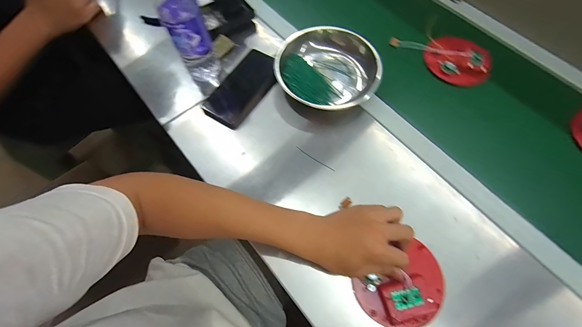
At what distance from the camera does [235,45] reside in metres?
0.551

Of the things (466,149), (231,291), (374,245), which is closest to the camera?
(374,245)

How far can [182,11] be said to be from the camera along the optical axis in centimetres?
44.5

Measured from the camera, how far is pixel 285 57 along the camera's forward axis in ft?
1.648

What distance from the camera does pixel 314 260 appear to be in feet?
1.107

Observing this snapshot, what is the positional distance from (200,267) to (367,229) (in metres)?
0.322

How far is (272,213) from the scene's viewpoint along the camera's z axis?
0.355 m

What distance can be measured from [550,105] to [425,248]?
0.490 m

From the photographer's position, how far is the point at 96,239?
9.04 inches

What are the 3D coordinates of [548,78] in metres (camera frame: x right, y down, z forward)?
(0.561, -0.186, 0.579)

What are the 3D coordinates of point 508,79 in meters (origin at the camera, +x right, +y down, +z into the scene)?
(0.523, -0.203, 0.641)

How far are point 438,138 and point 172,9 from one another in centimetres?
74.8

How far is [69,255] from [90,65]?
627 millimetres

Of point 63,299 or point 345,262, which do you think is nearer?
point 63,299

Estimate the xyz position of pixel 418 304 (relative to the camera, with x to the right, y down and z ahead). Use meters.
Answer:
(0.160, 0.178, 0.335)

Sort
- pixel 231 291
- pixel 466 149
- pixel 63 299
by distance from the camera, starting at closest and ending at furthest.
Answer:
pixel 63 299 → pixel 231 291 → pixel 466 149

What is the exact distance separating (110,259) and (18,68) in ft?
1.851

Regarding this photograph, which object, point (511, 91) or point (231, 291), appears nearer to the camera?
point (231, 291)

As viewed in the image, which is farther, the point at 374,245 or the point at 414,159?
the point at 414,159

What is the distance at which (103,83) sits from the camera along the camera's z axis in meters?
0.704

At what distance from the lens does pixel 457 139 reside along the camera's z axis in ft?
2.469

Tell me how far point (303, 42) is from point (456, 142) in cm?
53.5

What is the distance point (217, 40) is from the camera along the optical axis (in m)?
0.540
